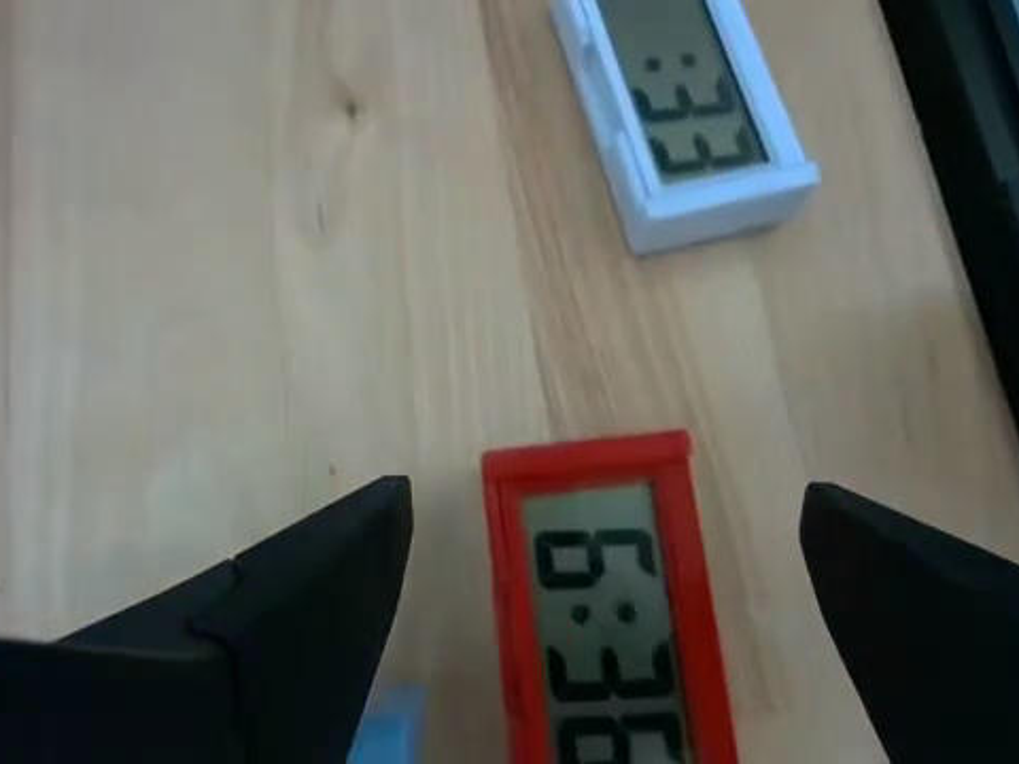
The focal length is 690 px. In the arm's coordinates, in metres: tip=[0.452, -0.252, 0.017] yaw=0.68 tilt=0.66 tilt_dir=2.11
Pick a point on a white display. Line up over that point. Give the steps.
White display: pixel (691, 107)
Going straight down, the gripper lands at: (598, 511)
Error right in the picture ≈ 0.019 m
Error up in the picture ≈ 0.077 m
Picture right, in the arm's axes = (cos(yaw), sin(yaw)) = (cos(0.68), sin(0.68)) = (0.778, 0.629)
Picture up, in the arm's axes = (-sin(yaw), cos(yaw)) = (-0.629, 0.778)
Move = error right × picture right + error up × picture up = 0.019 × (0.778, 0.629) + 0.077 × (-0.629, 0.778) = (-0.034, 0.072) m
Target = tip + move = (0.452, -0.252) + (-0.034, 0.072) = (0.418, -0.180) m
Distance to move = √((-0.034)² + 0.072²) = 0.080 m
Already lined up (within 0.02 m)? 0.080 ≥ 0.02, so no
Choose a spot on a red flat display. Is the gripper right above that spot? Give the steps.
Red flat display: pixel (601, 605)
Going straight down, the gripper lands at: (598, 511)
Error right in the picture ≈ -0.001 m
Error up in the picture ≈ -0.015 m
Picture right, in the arm's axes = (cos(yaw), sin(yaw)) = (cos(0.68), sin(0.68)) = (0.778, 0.629)
Picture up, in the arm's axes = (-sin(yaw), cos(yaw)) = (-0.629, 0.778)
Move = error right × picture right + error up × picture up = -0.001 × (0.778, 0.629) + (-0.015) × (-0.629, 0.778) = (0.009, -0.012) m
Target = tip + move = (0.452, -0.252) + (0.009, -0.012) = (0.461, -0.264) m
Distance to move = √(0.009² + (-0.012)²) = 0.015 m
Lined up (within 0.02 m)? 0.015 < 0.02, so yes
